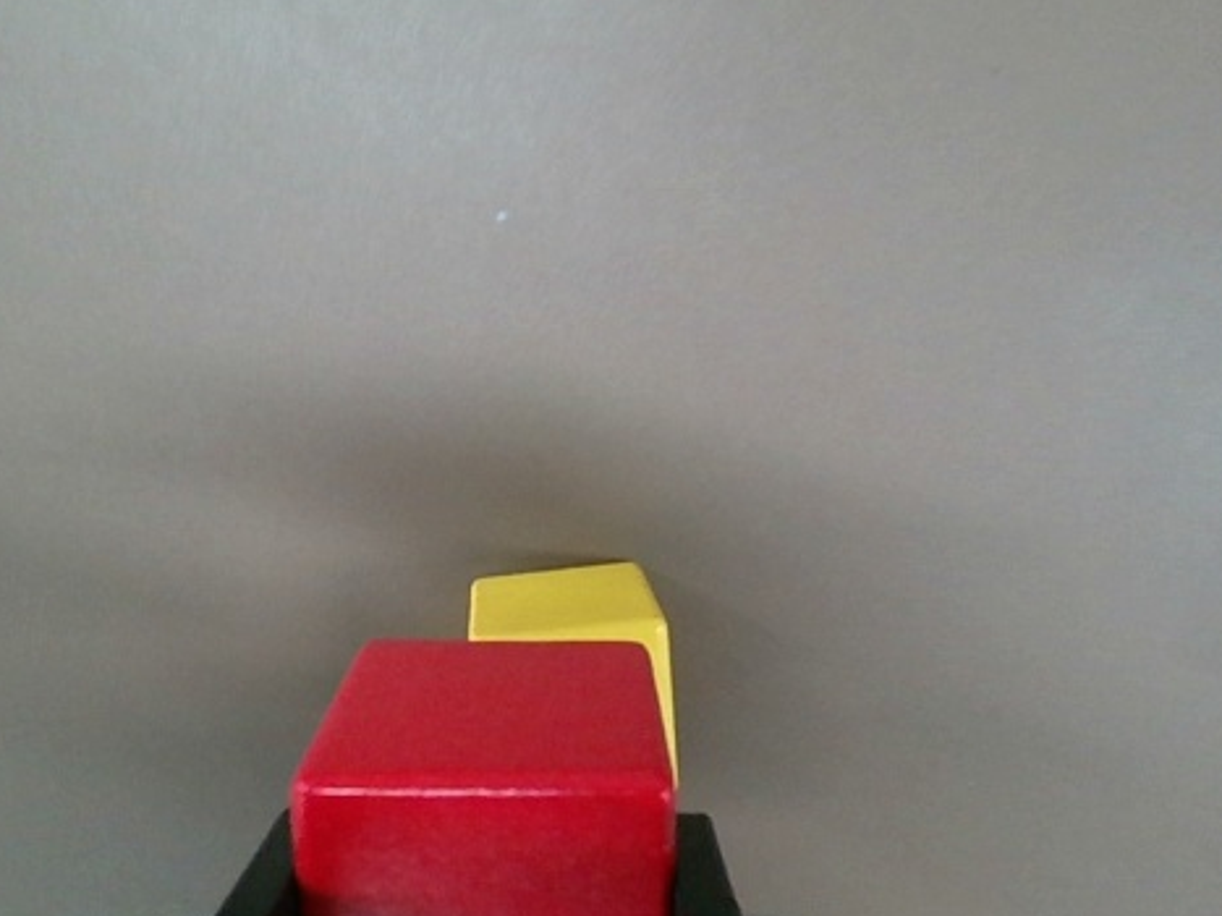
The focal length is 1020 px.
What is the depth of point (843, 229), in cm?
28.3
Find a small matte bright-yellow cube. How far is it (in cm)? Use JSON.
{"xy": [569, 603], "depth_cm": 27.2}
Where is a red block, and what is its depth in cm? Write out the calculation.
Location: (482, 786)
Opposite edges: (296, 867), (671, 867)
Size in the image = 671 - 296 = 375 px
Physical size ≈ 5.0 cm
Distance = focal length × physical size / size in the image = 1020 × 5.0 / 375 = 13.6 cm
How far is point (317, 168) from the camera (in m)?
0.269
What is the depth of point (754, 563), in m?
0.303
